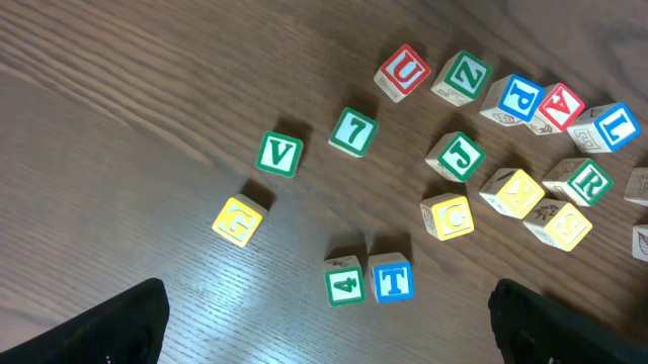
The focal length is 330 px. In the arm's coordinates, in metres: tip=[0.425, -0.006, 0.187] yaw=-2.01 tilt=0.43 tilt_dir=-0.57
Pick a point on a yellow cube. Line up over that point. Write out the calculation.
Yellow cube: pixel (241, 215)
Going straight down, the gripper lands at: (312, 213)
Offset right in the image: about -0.056 m
Offset up in the image: about 0.001 m
Image right, in the arm's axes = (cos(yaw), sin(yaw)) = (cos(-2.01), sin(-2.01)) = (-0.425, -0.905)
Image up, in the arm's axes = (-sin(yaw), cos(yaw)) = (0.905, -0.425)
Move = offset right * image right + offset up * image up = -0.056 * (-0.425, -0.905) + 0.001 * (0.905, -0.425) = (0.025, 0.050) m
New position = tip + move = (0.425, -0.006) + (0.025, 0.050) = (0.450, 0.044) m
Distance to move = sqrt(0.025^2 + 0.050^2) = 0.056 m
Lined up before moving (within 0.02 m)? 0.056 >= 0.02, so no
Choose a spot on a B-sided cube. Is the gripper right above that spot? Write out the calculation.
B-sided cube: pixel (401, 74)
Going straight down, the gripper lands at: (312, 213)
Offset right in the image: about 0.068 m
Offset up in the image: about 0.112 m
Image right, in the arm's axes = (cos(yaw), sin(yaw)) = (cos(-2.01), sin(-2.01)) = (-0.425, -0.905)
Image up, in the arm's axes = (-sin(yaw), cos(yaw)) = (0.905, -0.425)
Move = offset right * image right + offset up * image up = 0.068 * (-0.425, -0.905) + 0.112 * (0.905, -0.425) = (0.072, -0.109) m
New position = tip + move = (0.425, -0.006) + (0.072, -0.109) = (0.497, -0.115) m
Distance to move = sqrt(0.072^2 + (-0.109)^2) = 0.131 m
Lined up (within 0.02 m)? 0.131 >= 0.02, so no
